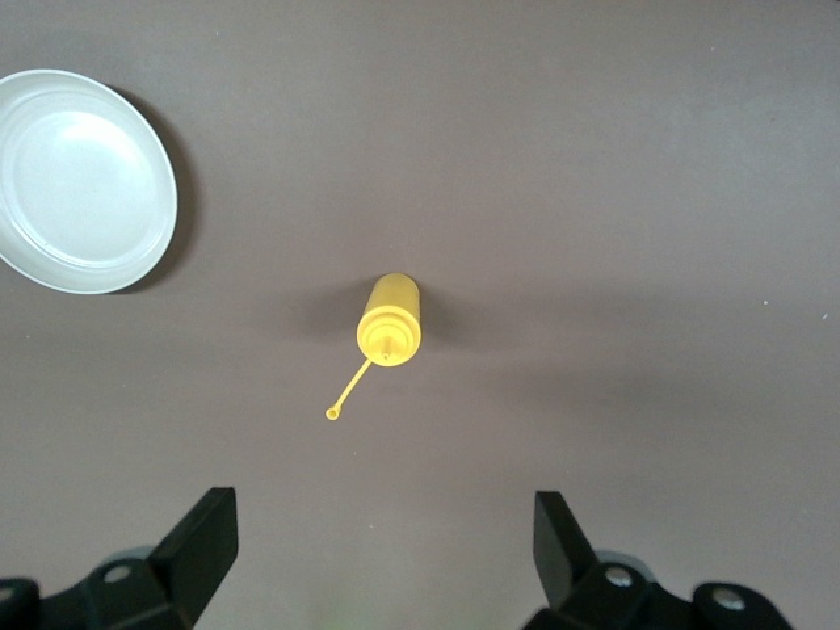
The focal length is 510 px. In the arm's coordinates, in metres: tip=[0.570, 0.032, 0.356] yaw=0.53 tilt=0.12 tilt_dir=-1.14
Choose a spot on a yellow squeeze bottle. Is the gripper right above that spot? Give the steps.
Yellow squeeze bottle: at (389, 324)
Spot straight below the gripper: (408, 333)
Error right in the image ≈ -0.013 m
Error up in the image ≈ 0.006 m
Image right, in the arm's axes = (cos(yaw), sin(yaw)) = (cos(0.53), sin(0.53)) = (0.863, 0.506)
Image up, in the arm's axes = (-sin(yaw), cos(yaw)) = (-0.506, 0.863)
Move = error right × image right + error up × image up = -0.013 × (0.863, 0.506) + 0.006 × (-0.506, 0.863) = (-0.014, -0.001) m
Goal = tip + move = (0.570, 0.032) + (-0.014, -0.001) = (0.556, 0.031) m
Length of the move = √((-0.014)² + (-0.001)²) = 0.014 m
Lined up (within 0.02 m)? 0.014 < 0.02, so yes
